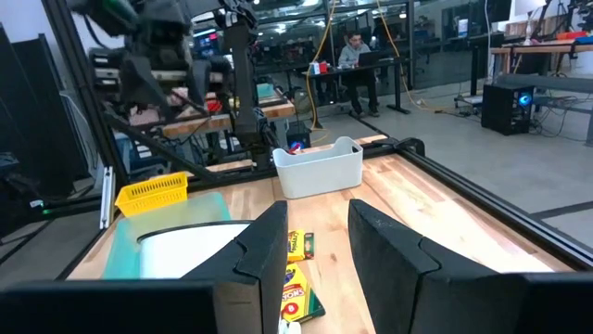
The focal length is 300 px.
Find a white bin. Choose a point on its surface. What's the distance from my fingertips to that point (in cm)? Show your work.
Where the fingertips would meet: pixel (323, 217), depth ≈ 10.9 cm
White bin: pixel (320, 172), depth ≈ 65.3 cm
Forward = object depth - fingertip depth = 65.3 - 10.9 = 54.4 cm
Right of the fingertips ≈ 4.6 cm
Down from the fingertips ≈ -0.5 cm
Straight-line distance = √(forward² + right² + down²) = √(54.4² + 4.6² + (-0.5)²) = 54.6 cm
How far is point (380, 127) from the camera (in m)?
3.93
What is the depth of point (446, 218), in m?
0.51
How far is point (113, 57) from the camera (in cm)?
37.4
